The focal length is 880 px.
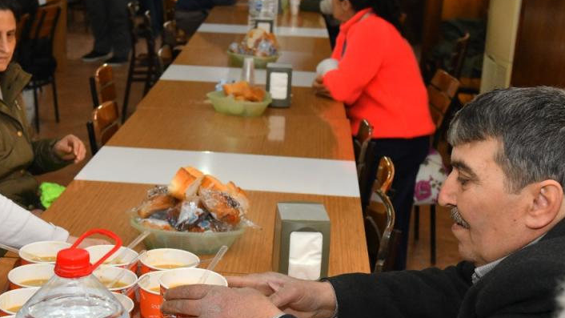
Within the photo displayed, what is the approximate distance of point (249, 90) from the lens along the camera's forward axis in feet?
11.4

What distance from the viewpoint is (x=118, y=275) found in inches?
62.2

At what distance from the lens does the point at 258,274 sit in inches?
66.6

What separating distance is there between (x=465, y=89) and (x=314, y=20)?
1.42 m

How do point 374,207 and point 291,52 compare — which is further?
point 291,52

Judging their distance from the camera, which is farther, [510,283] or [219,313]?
[219,313]

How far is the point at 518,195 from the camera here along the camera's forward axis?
1422 millimetres

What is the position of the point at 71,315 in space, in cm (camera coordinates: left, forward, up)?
(31, 129, -23)

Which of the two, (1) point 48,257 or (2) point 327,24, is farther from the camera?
(2) point 327,24

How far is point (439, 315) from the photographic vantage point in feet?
5.62

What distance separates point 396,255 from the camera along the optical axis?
2.29m

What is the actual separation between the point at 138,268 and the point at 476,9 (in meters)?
7.63

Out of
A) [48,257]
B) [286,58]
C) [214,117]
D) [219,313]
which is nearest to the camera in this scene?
[219,313]

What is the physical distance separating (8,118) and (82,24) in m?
8.52

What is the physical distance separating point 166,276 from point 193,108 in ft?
6.68

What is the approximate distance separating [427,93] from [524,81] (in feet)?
5.37

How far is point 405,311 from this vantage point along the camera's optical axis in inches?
67.0

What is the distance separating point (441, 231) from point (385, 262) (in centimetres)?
267

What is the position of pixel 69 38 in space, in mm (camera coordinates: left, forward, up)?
(2426, 9889, 1367)

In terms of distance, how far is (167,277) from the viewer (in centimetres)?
158

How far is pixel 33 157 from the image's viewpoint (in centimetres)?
287

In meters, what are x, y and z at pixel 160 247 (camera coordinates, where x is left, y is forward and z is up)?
(0.28, 2.02, -0.20)

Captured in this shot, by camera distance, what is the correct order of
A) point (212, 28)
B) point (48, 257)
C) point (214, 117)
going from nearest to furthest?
1. point (48, 257)
2. point (214, 117)
3. point (212, 28)
